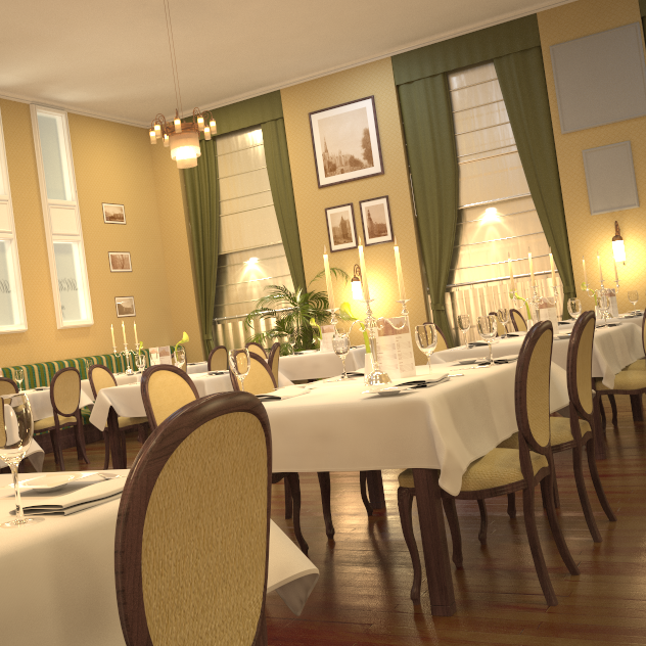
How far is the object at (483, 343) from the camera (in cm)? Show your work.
Edges: (468, 344), (497, 341)
Physical span ~ 20.8 cm
Span in the image = sqrt((497 - 468)**2 + (344 - 341)**2) = 29 px
Focal length ~ 910 px
Depth = focal length * physical span / span in the image = 910 * 20.8 / 29 = 652.7 cm
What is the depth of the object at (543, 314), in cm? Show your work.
Edges: (553, 296), (555, 336)
Physical span ~ 28.5 cm
Span in the image = sqrt((555 - 553)**2 + (336 - 296)**2) = 40 px
Depth = focal length * physical span / span in the image = 910 * 28.5 / 40 = 648.4 cm
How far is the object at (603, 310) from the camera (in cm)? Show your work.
Edges: (603, 293), (606, 327)
Physical span ~ 24.9 cm
Span in the image = sqrt((606 - 603)**2 + (327 - 293)**2) = 34 px
Depth = focal length * physical span / span in the image = 910 * 24.9 / 34 = 666.4 cm
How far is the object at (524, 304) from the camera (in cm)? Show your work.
Edges: (518, 294), (518, 332)
Physical span ~ 27.6 cm
Span in the image = 332 - 294 = 38 px
Depth = focal length * physical span / span in the image = 910 * 27.6 / 38 = 660.9 cm
